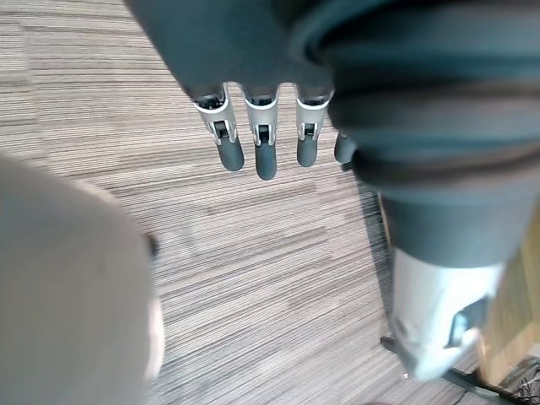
What is the distance between the camera and the spot at pixel (283, 76)? Use cm.

7.6 cm

Find the distance between the spot at pixel (283, 76) and the spot at pixel (125, 101). Use cm.

53.5 cm

Camera distance of the spot at pixel (281, 205)? Use cm.

64.5 cm

Work out how far the spot at pixel (183, 162) is from the camera's viewpoint. Use cm.

53.5 cm

If you stretched a string from the spot at pixel (281, 205) straight to the spot at pixel (201, 166), how long would it be? Use cm.

21.5 cm

I'm wondering how far the spot at pixel (225, 225) is from the spot at pixel (183, 162). Use cm.

16.2 cm

Estimate the camera's range to the spot at pixel (225, 225). Use cm.

57.4 cm

If you measured from the camera, how much farther would the spot at pixel (201, 166) be than the spot at pixel (429, 273)? Use cm.

48.6 cm

